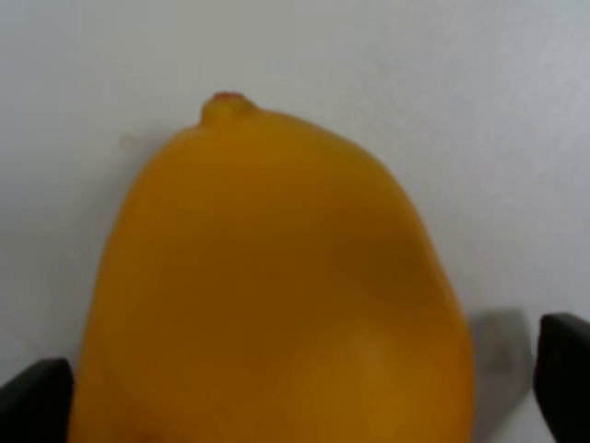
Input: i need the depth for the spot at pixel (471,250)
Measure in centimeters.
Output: 13.3 cm
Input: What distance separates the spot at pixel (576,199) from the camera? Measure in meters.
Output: 0.131 m
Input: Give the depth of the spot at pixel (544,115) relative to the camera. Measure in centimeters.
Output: 13.0 cm
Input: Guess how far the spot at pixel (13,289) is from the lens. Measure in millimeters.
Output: 138 mm
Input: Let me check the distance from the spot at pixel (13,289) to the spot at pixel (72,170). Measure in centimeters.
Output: 3.3 cm
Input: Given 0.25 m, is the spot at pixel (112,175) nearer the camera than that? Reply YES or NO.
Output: YES
